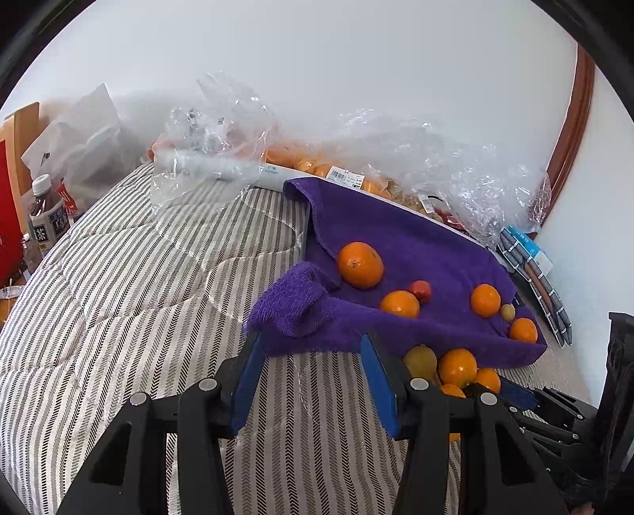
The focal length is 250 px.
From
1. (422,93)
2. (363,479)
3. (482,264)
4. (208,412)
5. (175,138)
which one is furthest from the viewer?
(422,93)

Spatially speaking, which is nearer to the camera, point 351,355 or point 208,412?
point 208,412

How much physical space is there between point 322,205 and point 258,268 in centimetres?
10.9

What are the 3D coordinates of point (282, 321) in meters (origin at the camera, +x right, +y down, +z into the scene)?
(-0.020, 0.037, 0.137)

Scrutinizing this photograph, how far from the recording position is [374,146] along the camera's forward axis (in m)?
0.41

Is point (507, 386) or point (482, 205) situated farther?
point (482, 205)

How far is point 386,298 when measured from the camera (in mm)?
181

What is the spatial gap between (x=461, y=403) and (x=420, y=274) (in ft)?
0.71

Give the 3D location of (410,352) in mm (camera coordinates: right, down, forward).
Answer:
(66, 66, 153)

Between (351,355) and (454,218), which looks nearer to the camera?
(351,355)

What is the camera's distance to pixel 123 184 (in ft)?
0.77

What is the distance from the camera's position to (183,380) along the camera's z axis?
10.9 centimetres

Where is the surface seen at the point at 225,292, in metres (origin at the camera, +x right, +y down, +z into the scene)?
(-0.067, 0.025, 0.170)

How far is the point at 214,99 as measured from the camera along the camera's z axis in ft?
0.68

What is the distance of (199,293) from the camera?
6.34 inches

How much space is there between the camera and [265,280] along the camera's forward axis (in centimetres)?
19.1

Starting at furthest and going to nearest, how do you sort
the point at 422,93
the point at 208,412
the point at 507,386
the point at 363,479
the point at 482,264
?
the point at 422,93 → the point at 482,264 → the point at 507,386 → the point at 363,479 → the point at 208,412

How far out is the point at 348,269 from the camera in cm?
19.8

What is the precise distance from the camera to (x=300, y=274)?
14.7 centimetres

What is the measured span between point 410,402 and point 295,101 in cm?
45.5

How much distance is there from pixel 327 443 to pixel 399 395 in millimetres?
73

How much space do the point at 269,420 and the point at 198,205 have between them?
0.740 feet

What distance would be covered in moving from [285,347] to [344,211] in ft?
0.66
